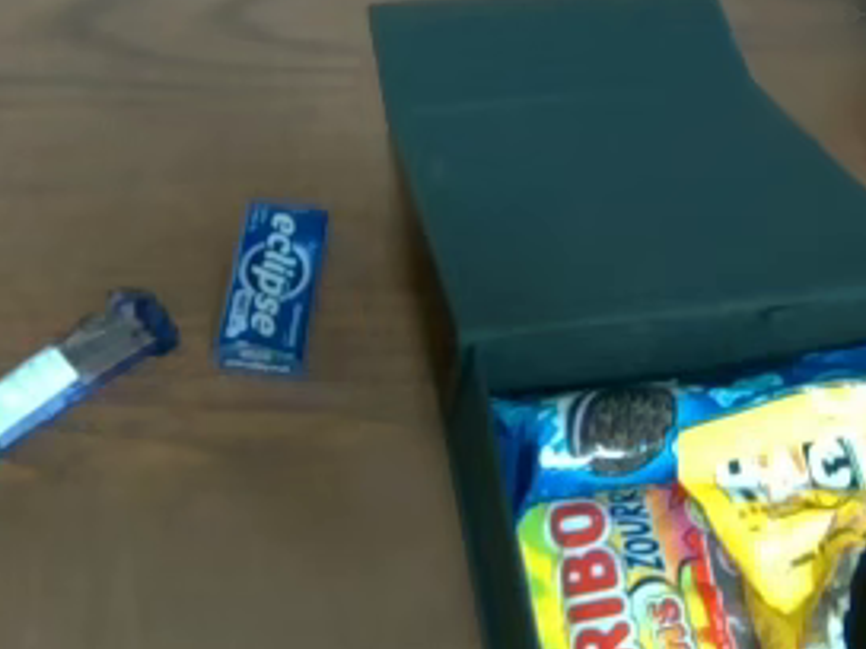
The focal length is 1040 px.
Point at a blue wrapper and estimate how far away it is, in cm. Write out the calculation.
Pixel: (278, 259)
Opposite edges: (257, 370), (286, 204)
Size in the image = √((286 − 257)² + (370 − 204)²) = 169 px
Physical size ≈ 7.9 cm
Depth = focal length × physical size / size in the image = 1040 × 7.9 / 169 = 48.6 cm
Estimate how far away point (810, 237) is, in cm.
42.9
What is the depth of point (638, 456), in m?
0.397
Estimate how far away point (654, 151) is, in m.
0.495
